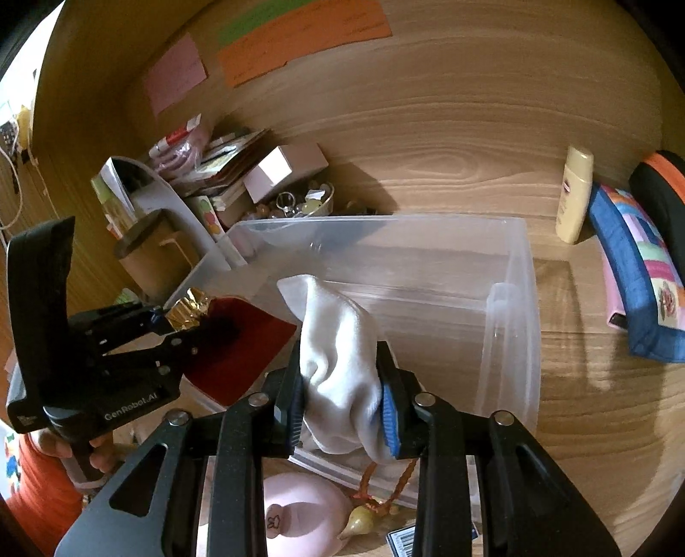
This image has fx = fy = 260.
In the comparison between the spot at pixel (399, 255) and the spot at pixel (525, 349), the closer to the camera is the spot at pixel (525, 349).
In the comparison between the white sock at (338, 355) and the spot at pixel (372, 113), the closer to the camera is the white sock at (338, 355).
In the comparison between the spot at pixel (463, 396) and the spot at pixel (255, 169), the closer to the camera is the spot at pixel (463, 396).
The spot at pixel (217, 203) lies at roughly 26.6 centimeters from the camera.
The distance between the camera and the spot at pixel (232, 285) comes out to 25.5 centimeters.
